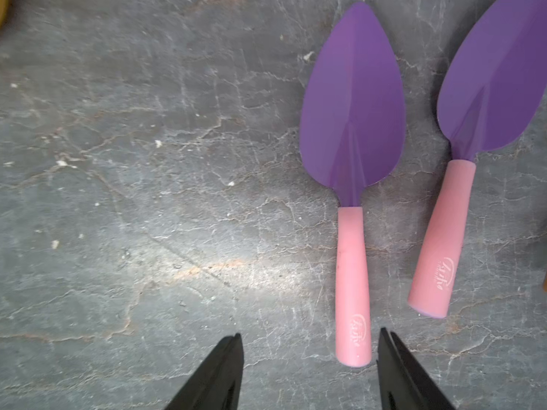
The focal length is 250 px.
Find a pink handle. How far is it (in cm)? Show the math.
Position in the image: (351, 277)
Opposite edges: (335, 287), (368, 287)
Apparent span = 368 - 335 = 33 px
True span: about 2.2 cm
Distance from the camera = focal length * true span / apparent span = 250 * 2.2 / 33 = 16.7 cm
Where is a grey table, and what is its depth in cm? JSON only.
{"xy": [109, 192], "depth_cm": 17.2}
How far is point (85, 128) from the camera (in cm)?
16.3
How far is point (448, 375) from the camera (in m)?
0.227
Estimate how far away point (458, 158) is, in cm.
17.8
